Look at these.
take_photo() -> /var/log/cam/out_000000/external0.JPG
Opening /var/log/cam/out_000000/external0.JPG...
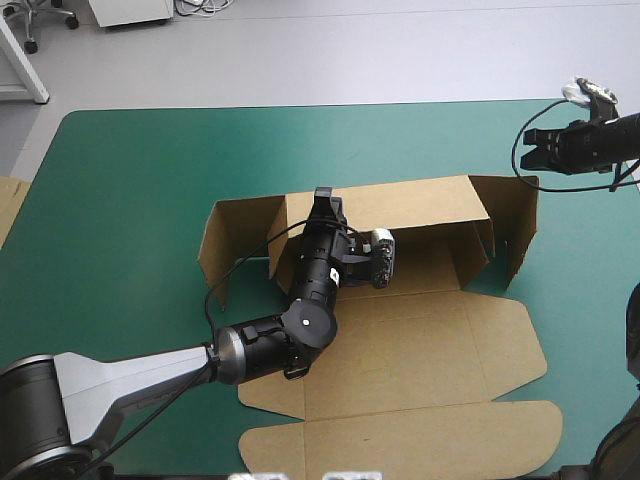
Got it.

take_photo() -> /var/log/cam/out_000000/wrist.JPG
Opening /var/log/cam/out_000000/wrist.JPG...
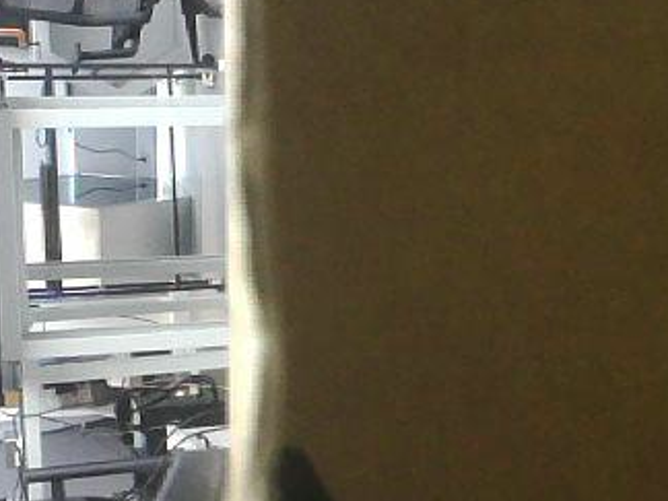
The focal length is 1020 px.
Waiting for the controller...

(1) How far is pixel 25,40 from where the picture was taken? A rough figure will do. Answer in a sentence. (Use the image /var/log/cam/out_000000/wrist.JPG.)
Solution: In camera coordinates, pixel 25,40 has a depth of 3.0 m.
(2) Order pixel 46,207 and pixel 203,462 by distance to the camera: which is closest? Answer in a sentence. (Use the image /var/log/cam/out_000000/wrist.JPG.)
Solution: Between pixel 203,462 and pixel 46,207, the nearer to the camera turns out to be pixel 203,462.
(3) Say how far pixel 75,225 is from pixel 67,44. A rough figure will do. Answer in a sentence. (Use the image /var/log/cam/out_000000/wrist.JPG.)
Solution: A straight line from pixel 75,225 to pixel 67,44 would be 0.6 m long.
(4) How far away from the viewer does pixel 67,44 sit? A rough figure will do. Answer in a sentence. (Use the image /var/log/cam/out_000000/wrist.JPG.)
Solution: The image puts pixel 67,44 at a depth of 3.0 m.
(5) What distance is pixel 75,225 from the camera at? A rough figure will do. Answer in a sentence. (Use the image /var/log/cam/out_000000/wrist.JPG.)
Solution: The depth of pixel 75,225 is 3.3 m.
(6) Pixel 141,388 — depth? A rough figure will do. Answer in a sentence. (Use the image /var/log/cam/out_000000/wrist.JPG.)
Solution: Pixel 141,388 is at a depth of 2.5 m.
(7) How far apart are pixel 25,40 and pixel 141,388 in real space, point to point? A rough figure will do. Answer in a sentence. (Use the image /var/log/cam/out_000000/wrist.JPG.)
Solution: Between pixel 25,40 and pixel 141,388, the distance is 1.2 m.
